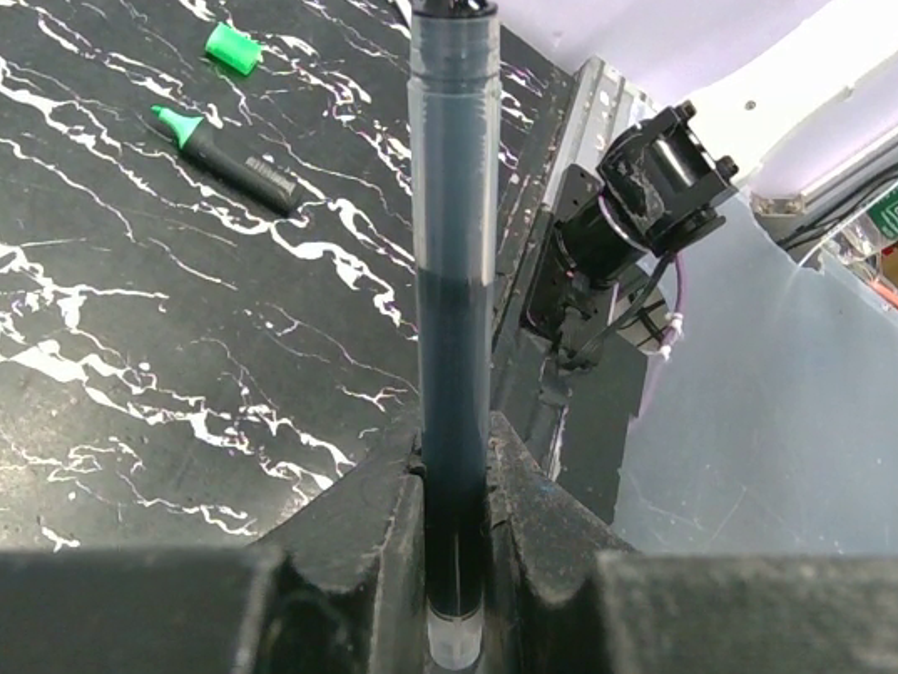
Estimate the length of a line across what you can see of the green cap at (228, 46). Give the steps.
True size ≈ 3.4 cm
Endpoints: (210, 35), (257, 63)
Apparent size = sqrt((257 - 210)^2 + (63 - 35)^2) = 55 px
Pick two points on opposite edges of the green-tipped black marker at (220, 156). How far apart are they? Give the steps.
True size ≈ 9.7 cm
Endpoints: (152, 111), (293, 204)
Apparent size = sqrt((293 - 152)^2 + (204 - 111)^2) = 169 px
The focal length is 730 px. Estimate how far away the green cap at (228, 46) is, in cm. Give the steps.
Depth = focal length * true size / apparent size = 730 * 3.4 / 55 = 45.1 cm
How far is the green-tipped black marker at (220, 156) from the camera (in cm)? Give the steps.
Depth = focal length * true size / apparent size = 730 * 9.7 / 169 = 41.9 cm
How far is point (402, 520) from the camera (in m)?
0.088
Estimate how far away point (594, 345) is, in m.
0.523
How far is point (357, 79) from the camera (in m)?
0.554
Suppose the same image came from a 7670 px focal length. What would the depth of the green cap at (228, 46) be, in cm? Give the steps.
Depth = focal length * true size / apparent size = 7670 * 3.4 / 55 = 474.1 cm
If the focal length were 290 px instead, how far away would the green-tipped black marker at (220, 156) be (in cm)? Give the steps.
Depth = focal length * true size / apparent size = 290 * 9.7 / 169 = 16.6 cm
